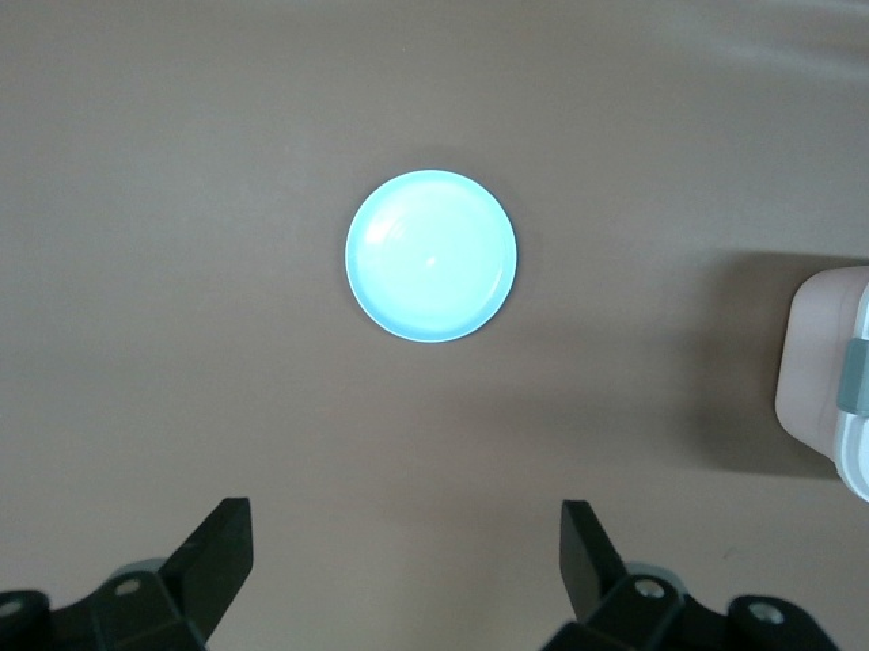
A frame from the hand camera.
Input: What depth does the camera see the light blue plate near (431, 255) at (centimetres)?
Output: 58.3
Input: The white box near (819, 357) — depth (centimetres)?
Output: 51.5
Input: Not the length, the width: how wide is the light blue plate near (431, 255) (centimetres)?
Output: 18.8
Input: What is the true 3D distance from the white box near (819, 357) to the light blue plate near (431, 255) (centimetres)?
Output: 40.6
